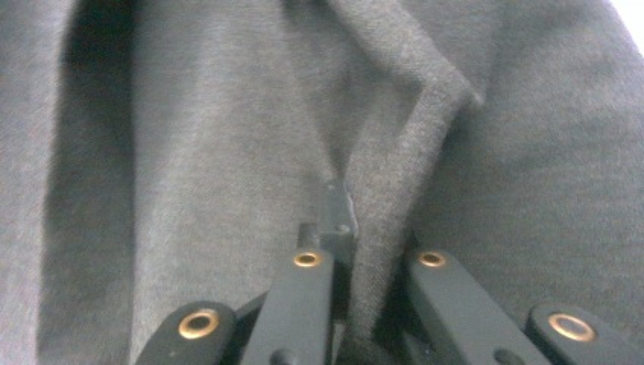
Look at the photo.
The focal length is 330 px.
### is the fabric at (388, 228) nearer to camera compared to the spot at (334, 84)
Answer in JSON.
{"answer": true}

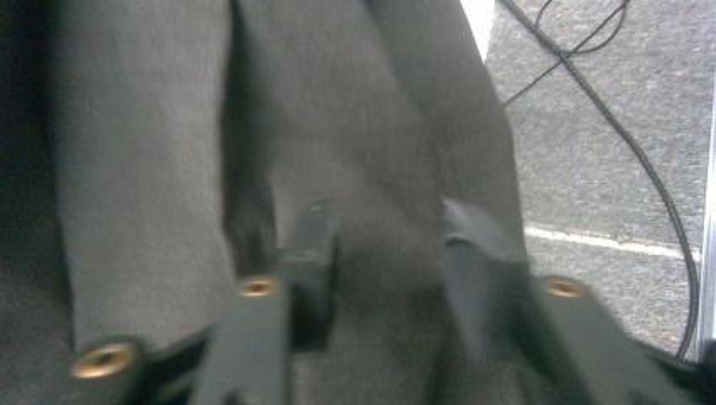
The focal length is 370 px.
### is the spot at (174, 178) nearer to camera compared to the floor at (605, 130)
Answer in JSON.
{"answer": true}

